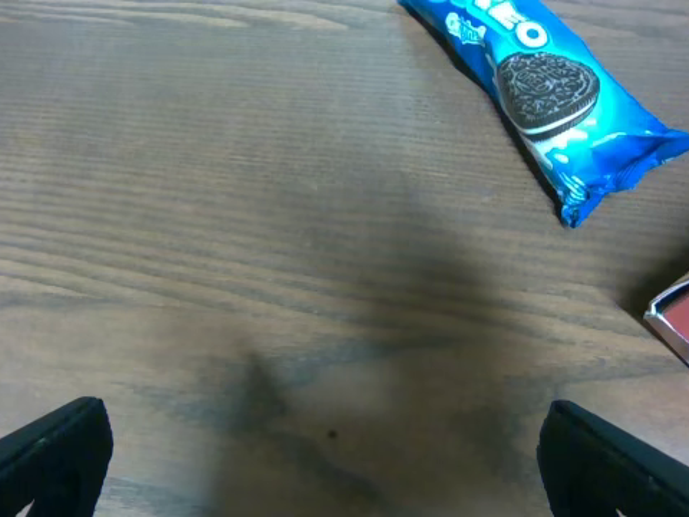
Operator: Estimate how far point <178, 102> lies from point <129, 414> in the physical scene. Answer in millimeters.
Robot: Approximately 162 millimeters.
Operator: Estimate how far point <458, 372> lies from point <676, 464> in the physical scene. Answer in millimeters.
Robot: Approximately 110 millimeters.
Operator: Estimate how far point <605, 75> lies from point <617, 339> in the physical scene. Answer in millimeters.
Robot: Approximately 104 millimeters.
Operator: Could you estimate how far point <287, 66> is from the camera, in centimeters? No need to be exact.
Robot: I'd say 26 centimeters.
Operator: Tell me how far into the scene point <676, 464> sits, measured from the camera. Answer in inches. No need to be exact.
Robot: It's about 3 inches away.
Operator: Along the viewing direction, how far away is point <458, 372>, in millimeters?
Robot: Roughly 177 millimeters from the viewpoint.
